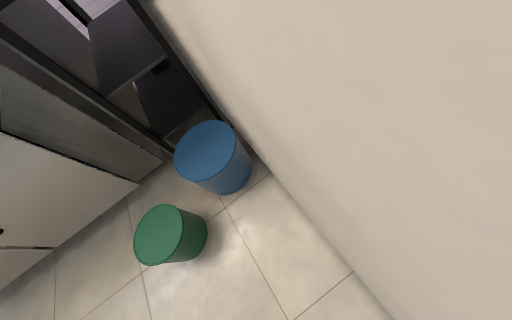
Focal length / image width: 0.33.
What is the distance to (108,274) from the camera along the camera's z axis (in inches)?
32.66

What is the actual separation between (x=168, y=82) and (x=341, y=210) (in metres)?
1.069

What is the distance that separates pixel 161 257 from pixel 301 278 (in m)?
0.468

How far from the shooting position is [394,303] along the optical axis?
0.338m

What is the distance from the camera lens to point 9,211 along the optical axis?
2.113 feet

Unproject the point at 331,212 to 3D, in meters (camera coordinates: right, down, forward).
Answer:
(0.117, 0.082, 0.285)

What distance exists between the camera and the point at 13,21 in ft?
2.056

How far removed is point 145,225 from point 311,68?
77.8 centimetres

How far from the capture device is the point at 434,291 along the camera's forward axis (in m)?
0.145

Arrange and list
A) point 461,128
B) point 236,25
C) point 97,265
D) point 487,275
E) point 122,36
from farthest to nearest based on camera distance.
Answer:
point 97,265 → point 122,36 → point 236,25 → point 487,275 → point 461,128

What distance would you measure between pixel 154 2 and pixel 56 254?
51.57 inches

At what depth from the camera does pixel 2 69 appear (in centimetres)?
47.2

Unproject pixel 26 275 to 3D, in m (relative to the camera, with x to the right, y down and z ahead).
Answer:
(-1.214, 0.611, 0.969)

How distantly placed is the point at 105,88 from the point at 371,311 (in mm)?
1083

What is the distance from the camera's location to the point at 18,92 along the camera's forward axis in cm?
51.4

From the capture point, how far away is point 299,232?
674 mm

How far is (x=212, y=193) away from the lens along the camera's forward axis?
0.854 meters

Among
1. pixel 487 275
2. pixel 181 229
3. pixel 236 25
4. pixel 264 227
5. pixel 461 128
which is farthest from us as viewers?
pixel 264 227

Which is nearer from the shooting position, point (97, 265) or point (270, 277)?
point (270, 277)

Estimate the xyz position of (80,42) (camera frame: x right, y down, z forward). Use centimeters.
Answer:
(-99.8, -66.8, 104.2)

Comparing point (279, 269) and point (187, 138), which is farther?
point (187, 138)

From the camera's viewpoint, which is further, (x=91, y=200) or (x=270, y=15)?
(x=91, y=200)

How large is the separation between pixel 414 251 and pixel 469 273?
0.037 meters
